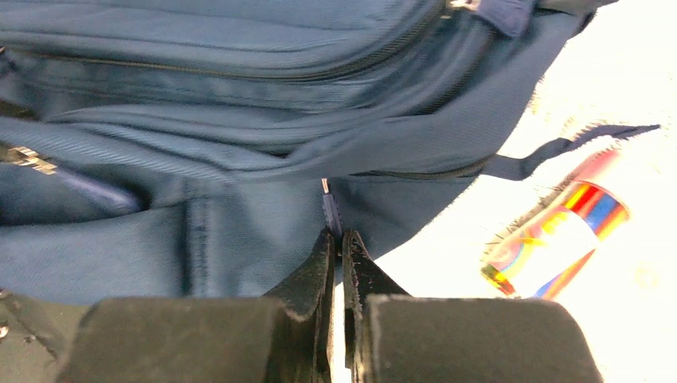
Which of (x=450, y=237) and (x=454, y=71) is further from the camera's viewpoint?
(x=450, y=237)

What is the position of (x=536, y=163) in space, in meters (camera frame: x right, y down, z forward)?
(0.146, -0.024, 0.257)

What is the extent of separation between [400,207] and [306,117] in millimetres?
62

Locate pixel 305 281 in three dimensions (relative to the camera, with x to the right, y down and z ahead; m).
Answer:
(-0.009, 0.022, 0.089)

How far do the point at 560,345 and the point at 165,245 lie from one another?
0.130 metres

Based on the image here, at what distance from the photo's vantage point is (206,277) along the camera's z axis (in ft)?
0.450

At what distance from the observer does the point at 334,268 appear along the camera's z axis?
9.8 centimetres

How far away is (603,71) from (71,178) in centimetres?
33.7

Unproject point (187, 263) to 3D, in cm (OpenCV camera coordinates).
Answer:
(-6.0, 2.7, 13.4)

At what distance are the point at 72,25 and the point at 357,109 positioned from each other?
0.115 m

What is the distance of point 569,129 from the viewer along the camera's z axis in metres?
0.256

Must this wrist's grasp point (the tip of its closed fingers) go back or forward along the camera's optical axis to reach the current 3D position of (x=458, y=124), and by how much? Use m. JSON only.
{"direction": "back", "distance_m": 0.020}

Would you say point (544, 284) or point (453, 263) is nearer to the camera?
point (544, 284)

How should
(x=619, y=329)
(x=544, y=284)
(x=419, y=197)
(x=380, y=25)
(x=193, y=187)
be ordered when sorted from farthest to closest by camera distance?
1. (x=619, y=329)
2. (x=544, y=284)
3. (x=419, y=197)
4. (x=193, y=187)
5. (x=380, y=25)

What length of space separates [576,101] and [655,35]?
7.4 centimetres

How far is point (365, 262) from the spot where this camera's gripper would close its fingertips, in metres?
0.047

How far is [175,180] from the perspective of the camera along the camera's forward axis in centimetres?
13.1

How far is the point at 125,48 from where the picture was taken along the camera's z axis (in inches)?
4.83

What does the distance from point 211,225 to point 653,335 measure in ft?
0.962

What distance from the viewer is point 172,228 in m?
0.130

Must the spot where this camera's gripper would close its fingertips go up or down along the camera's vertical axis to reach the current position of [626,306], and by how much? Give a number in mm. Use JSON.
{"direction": "down", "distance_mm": 59}

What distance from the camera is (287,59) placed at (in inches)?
4.36

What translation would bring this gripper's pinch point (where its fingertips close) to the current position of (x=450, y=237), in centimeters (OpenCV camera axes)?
(8.3, 1.3, 11.2)

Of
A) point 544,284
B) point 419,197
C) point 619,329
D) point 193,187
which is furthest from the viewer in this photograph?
point 619,329

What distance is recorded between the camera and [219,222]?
0.135 metres

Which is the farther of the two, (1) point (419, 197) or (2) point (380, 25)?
(1) point (419, 197)

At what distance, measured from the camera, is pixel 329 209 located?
5.38 inches
